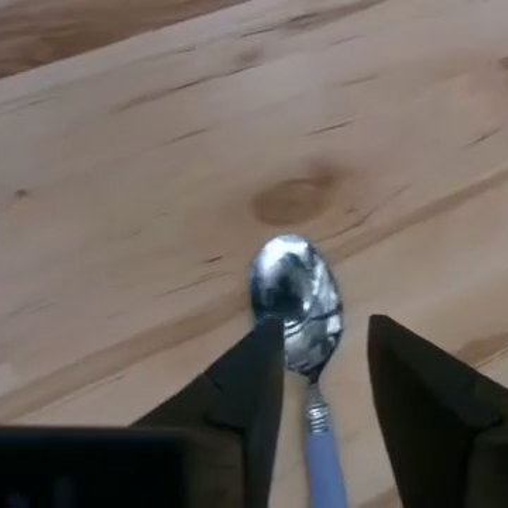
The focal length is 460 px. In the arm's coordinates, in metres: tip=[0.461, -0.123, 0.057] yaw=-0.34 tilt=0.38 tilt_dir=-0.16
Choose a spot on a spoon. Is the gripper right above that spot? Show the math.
Spoon: at (295, 297)
Going straight down, the gripper lands at: (259, 270)
Gap right in the picture ~ 0.013 m
Gap up in the picture ~ -0.011 m
Picture right, in the arm's axes = (cos(yaw), sin(yaw)) = (cos(-0.34), sin(-0.34)) = (0.943, -0.333)
Picture up, in the arm's axes = (-sin(yaw), cos(yaw)) = (0.333, 0.943)
Move = gap right * picture right + gap up * picture up = 0.013 * (0.943, -0.333) + (-0.011) * (0.333, 0.943) = (0.009, -0.015) m
Target = tip + move = (0.461, -0.123) + (0.009, -0.015) = (0.470, -0.138) m
Length of the move = sqrt(0.009**2 + (-0.015)**2) = 0.017 m
Lined up (within 0.02 m)? 0.017 < 0.02, so yes
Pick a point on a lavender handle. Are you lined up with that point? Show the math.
Lavender handle: at (323, 464)
Going straight down, the gripper lands at: (259, 270)
Gap right in the picture ~ 0.025 m
Gap up in the picture ~ -0.089 m
Picture right, in the arm's axes = (cos(yaw), sin(yaw)) = (cos(-0.34), sin(-0.34)) = (0.943, -0.333)
Picture up, in the arm's axes = (-sin(yaw), cos(yaw)) = (0.333, 0.943)
Move = gap right * picture right + gap up * picture up = 0.025 * (0.943, -0.333) + (-0.089) * (0.333, 0.943) = (-0.006, -0.092) m
Target = tip + move = (0.461, -0.123) + (-0.006, -0.092) = (0.455, -0.215) m
Length of the move = sqrt((-0.006)**2 + (-0.092)**2) = 0.092 m
Lined up (within 0.02 m)? 0.092 >= 0.02, so no
